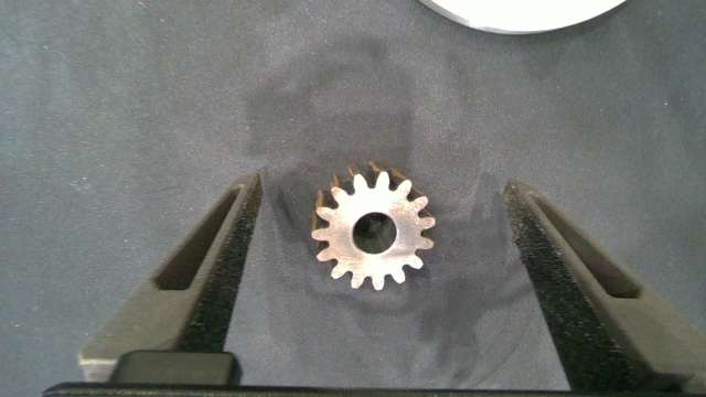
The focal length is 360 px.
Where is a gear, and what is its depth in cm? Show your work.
Pixel: (371, 238)
Edges: (335, 263), (411, 187)
Apparent span = √((411 - 335)² + (263 - 187)²) = 107 px
Physical span ≈ 3.6 cm
Distance from the camera = focal length · physical span / apparent span = 360 · 3.6 / 107 = 12.1 cm
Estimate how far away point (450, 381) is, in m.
0.17
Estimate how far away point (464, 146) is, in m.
0.14
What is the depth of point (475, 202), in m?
0.15
